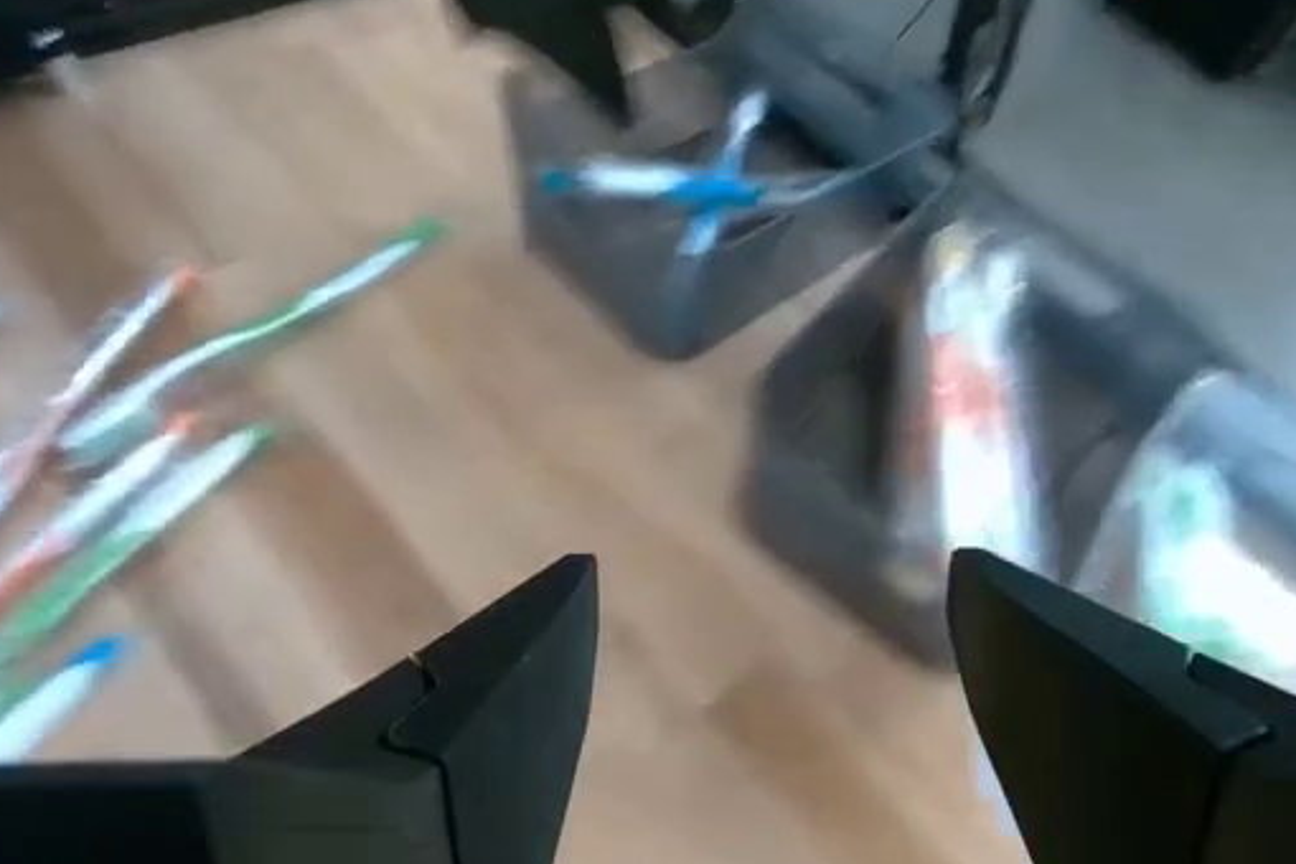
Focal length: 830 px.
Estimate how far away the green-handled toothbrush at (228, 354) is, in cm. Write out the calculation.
Real size ≈ 19.0 cm
Edge pixels: (65, 452), (442, 226)
Size in the image = √((442 - 65)² + (452 - 226)²) = 440 px
Depth = focal length × real size / size in the image = 830 × 19.0 / 440 = 35.8 cm
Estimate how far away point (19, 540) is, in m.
0.301
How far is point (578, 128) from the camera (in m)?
0.433
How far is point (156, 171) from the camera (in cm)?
40.7
